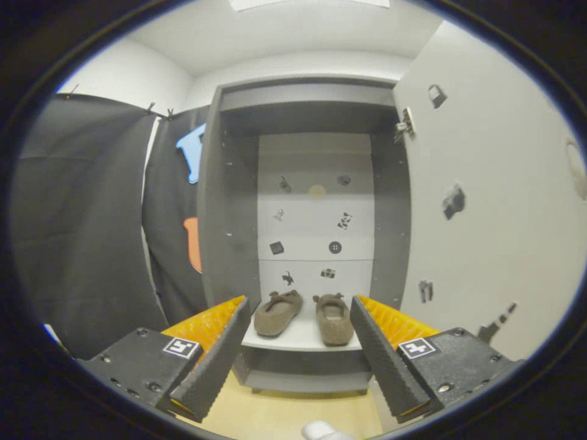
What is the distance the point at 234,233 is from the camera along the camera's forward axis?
1.423ft

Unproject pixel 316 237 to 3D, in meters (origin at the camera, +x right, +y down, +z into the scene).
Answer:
(0.067, 0.059, 0.586)

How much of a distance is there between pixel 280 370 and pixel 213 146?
0.686m

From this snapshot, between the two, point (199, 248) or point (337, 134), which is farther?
point (337, 134)

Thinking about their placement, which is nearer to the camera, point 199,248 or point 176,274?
point 199,248

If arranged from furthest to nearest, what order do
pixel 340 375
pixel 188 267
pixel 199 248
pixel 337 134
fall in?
pixel 188 267 → pixel 337 134 → pixel 340 375 → pixel 199 248

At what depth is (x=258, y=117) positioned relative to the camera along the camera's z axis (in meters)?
0.393

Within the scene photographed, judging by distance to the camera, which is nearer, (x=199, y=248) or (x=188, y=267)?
(x=199, y=248)

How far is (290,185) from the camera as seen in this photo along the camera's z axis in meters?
0.606

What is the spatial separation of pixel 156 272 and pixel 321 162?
3.400 feet

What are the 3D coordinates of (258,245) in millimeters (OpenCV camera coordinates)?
(-105, 90, 599)

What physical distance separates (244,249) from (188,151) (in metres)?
0.785

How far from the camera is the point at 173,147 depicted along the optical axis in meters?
0.917

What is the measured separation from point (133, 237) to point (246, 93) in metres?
0.960

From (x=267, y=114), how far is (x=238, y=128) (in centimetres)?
9.8

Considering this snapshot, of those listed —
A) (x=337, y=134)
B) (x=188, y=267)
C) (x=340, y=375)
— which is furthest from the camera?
(x=188, y=267)

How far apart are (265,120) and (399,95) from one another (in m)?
0.307

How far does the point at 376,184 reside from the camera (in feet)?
1.762

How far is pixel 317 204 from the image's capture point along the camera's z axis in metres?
0.594

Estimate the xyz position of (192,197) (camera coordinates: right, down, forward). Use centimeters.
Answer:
(-49.9, -13.0, 89.6)

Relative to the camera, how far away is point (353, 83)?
28.2cm

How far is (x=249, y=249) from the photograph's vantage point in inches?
20.62

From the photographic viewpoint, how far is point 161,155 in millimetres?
908
